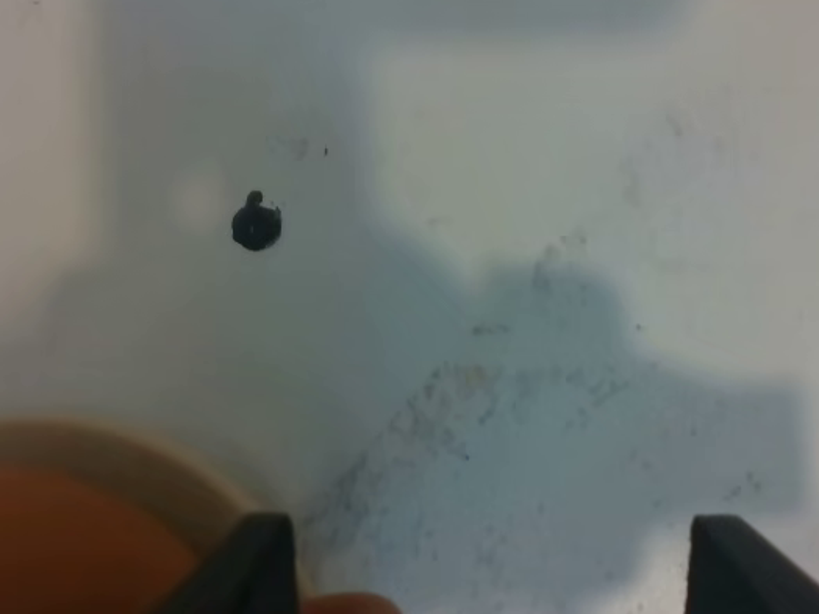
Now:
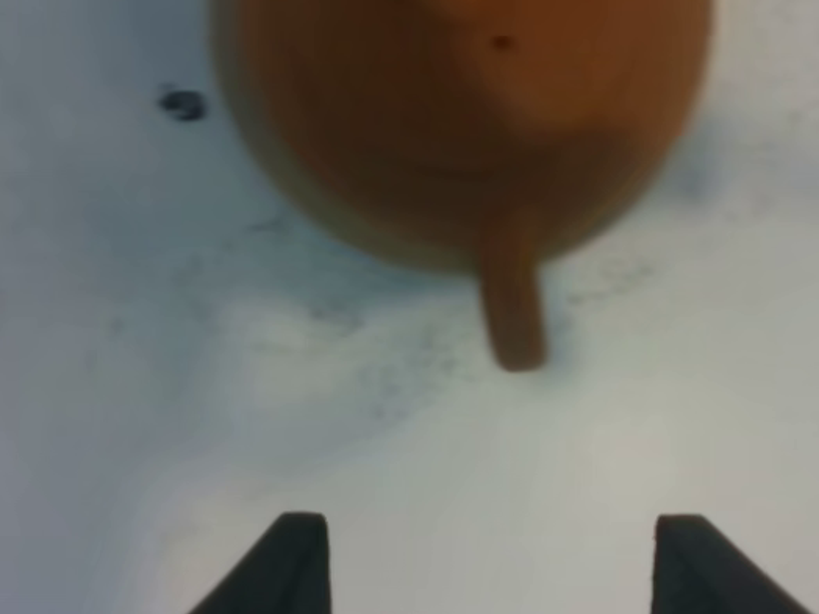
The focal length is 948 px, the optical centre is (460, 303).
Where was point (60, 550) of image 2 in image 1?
out of view
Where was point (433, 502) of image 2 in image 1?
out of view
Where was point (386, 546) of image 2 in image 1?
out of view
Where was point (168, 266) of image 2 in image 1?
out of view
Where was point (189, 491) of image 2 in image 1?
out of view
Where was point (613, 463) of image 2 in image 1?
out of view
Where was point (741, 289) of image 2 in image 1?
out of view
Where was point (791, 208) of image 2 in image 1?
out of view
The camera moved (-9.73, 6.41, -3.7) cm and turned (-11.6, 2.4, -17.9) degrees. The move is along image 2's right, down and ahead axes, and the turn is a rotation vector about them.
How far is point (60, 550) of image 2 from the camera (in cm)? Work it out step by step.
Same point in image 1: out of view, so can't triangulate
Depth by eye ≈ 23.9 cm
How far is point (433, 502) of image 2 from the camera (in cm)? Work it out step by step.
Same point in image 1: out of view, so can't triangulate
Depth by eye ≈ 23.4 cm
